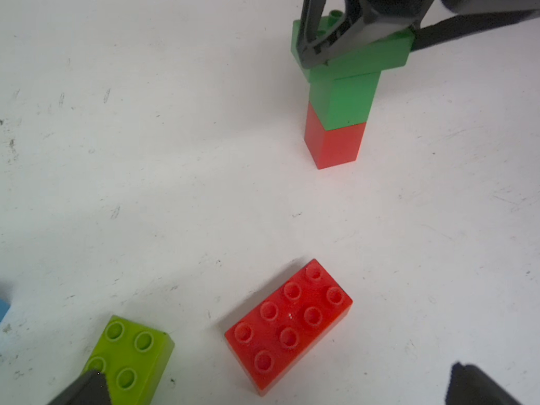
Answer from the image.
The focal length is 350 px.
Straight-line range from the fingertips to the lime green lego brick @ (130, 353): 10.6 cm.
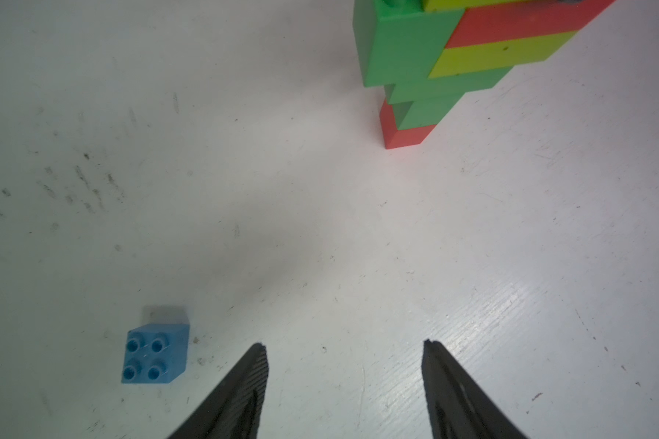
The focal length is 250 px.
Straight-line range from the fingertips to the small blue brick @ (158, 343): 15.2 cm.
